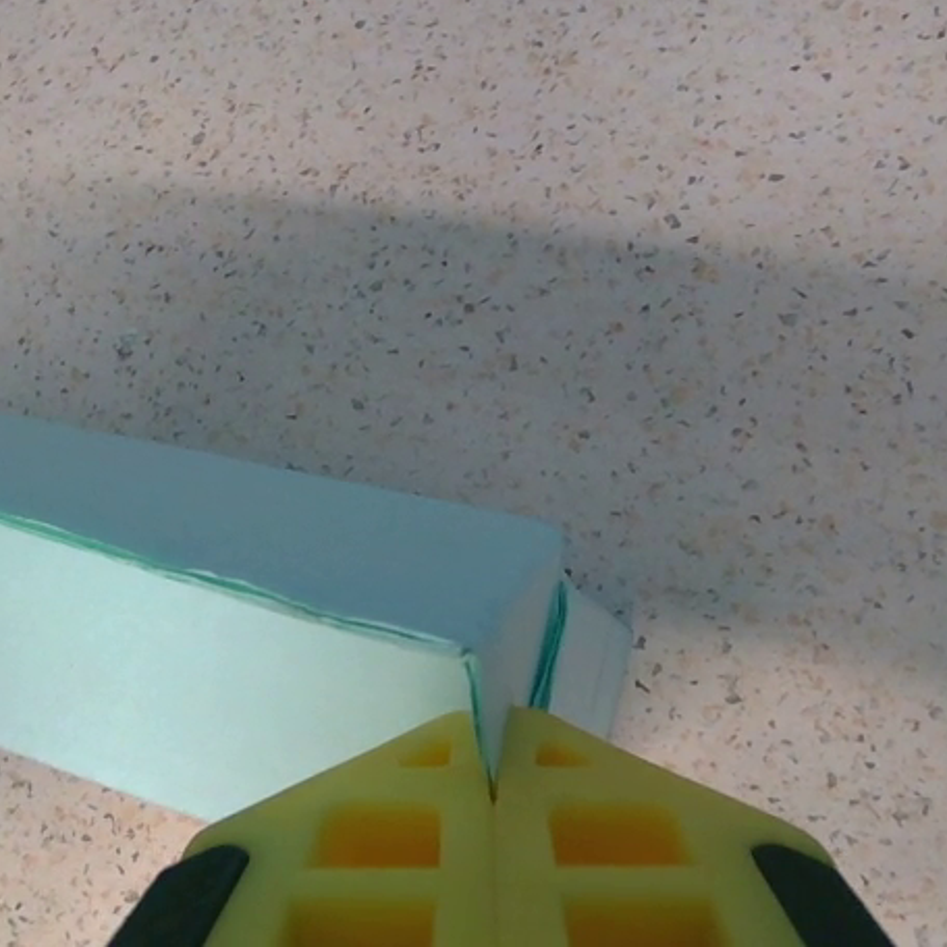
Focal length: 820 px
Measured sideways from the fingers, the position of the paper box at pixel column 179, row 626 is 4.0 cm left.
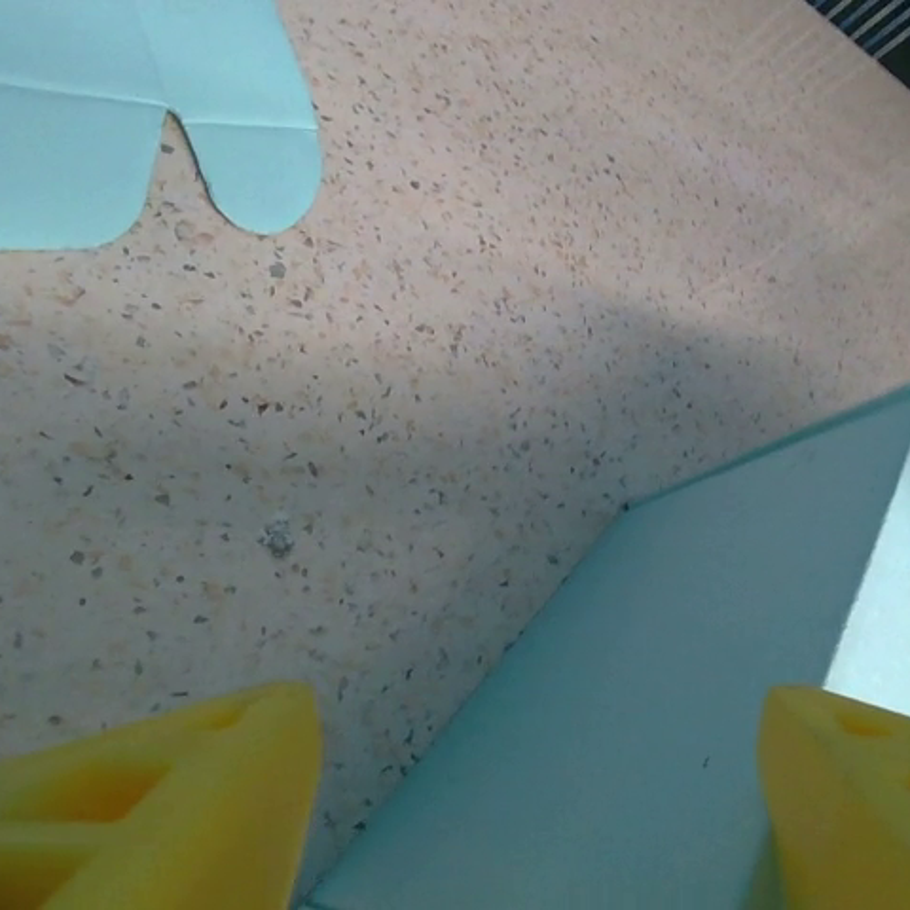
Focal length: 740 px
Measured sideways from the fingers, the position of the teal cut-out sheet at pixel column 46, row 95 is 11.3 cm left.
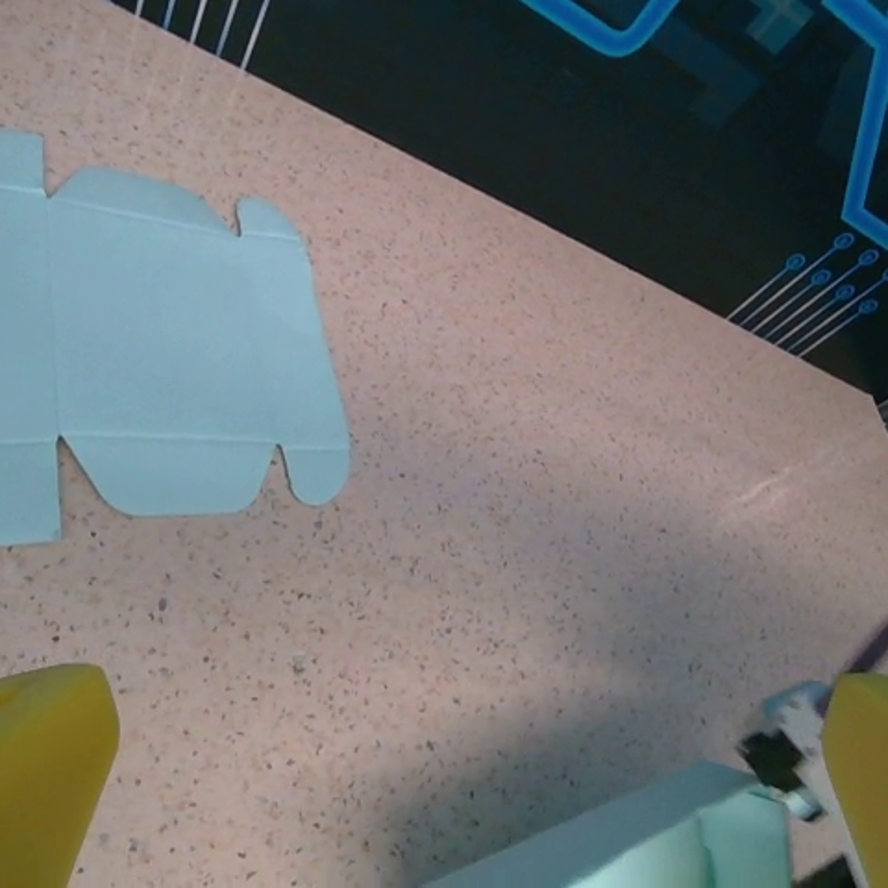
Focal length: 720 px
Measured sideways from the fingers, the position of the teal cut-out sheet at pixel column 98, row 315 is 18.4 cm left.
